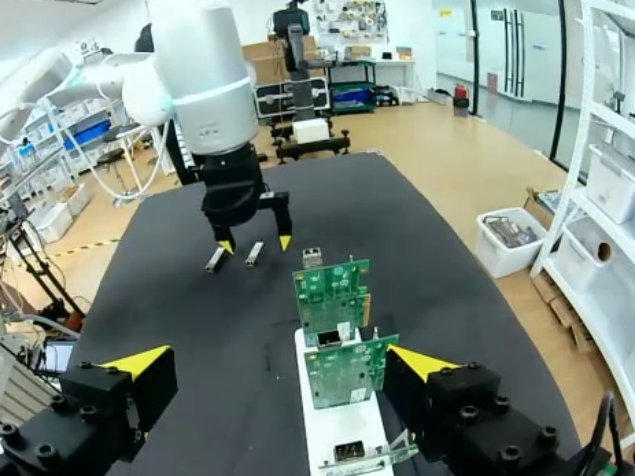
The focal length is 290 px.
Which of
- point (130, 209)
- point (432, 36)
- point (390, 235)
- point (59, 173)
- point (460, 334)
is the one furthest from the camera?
point (432, 36)

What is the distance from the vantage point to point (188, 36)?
0.228 metres

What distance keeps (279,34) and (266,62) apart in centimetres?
93.2

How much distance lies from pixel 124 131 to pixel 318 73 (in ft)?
7.089

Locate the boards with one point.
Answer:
(343, 336)

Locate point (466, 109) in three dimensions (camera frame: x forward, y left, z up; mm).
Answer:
(3334, -2095, 1779)

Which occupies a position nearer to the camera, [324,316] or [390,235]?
[324,316]

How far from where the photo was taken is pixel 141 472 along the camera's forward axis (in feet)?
0.644

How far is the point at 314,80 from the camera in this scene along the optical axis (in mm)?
2865

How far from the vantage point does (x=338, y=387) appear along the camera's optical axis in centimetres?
21.7

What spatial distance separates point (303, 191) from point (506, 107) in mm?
3891

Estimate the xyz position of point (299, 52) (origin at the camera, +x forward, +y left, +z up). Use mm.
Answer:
(1923, 105, 1447)

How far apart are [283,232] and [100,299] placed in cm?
36.3

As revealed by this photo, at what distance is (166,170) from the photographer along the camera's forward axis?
253.5 centimetres

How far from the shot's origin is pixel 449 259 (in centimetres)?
43.0

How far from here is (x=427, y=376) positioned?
0.077 m

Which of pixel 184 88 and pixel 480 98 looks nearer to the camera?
pixel 184 88

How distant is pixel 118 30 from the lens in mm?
2330
